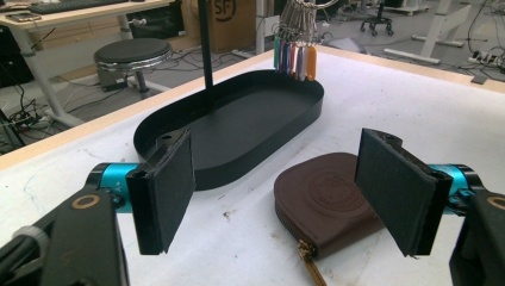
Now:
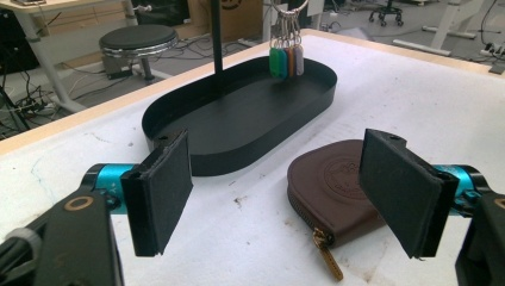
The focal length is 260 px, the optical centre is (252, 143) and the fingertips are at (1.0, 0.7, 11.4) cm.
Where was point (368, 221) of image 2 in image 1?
[350, 232]
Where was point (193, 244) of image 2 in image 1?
[182, 259]
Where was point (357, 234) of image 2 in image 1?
[340, 245]
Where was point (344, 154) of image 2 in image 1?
[329, 167]
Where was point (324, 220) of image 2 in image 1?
[308, 233]
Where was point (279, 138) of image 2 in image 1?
[268, 152]
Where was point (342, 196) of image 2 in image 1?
[326, 208]
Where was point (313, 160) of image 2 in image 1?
[300, 173]
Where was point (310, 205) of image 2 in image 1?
[295, 218]
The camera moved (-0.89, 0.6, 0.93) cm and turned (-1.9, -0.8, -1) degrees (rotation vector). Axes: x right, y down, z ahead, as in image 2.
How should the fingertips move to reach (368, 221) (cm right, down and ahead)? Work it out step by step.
Same point in image 1: (350, 232)
Lens distortion: small, but the shift is too small to rely on once the turn is undone
Estimated depth ≈ 19.7 cm
Right of the camera = (x - centre x) * depth / focal length = (368 - 252) * 19.7 / 260 = 8.8 cm
Down from the camera = (y - centre y) * depth / focal length = (221 - 143) * 19.7 / 260 = 5.9 cm
From the fingertips = (right, down, depth) - fingertips = (8.8, 5.9, 19.7) - (1.0, 0.7, 11.4) = (7.8, 5.2, 8.3) cm
Is that point where the fingertips would close? no
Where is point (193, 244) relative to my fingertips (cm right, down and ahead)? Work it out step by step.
Same point in image 1: (182, 259)
Lens distortion: small
With the camera's turn undone = (182, 259) rotated by (1.9, 0.8, 1) degrees = (185, 247)
Shift in x = 185 - 193 = -8 px, too small to triangulate
Estimated depth ≈ 20.6 cm
Right of the camera = (x - centre x) * depth / focal length = (193 - 252) * 20.6 / 260 = -4.7 cm
Down from the camera = (y - centre y) * depth / focal length = (244 - 143) * 20.6 / 260 = 8.0 cm
From the fingertips = (right, down, depth) - fingertips = (-4.7, 8.0, 20.6) - (1.0, 0.7, 11.4) = (-5.7, 7.3, 9.2) cm
Is that point where the fingertips would close? no
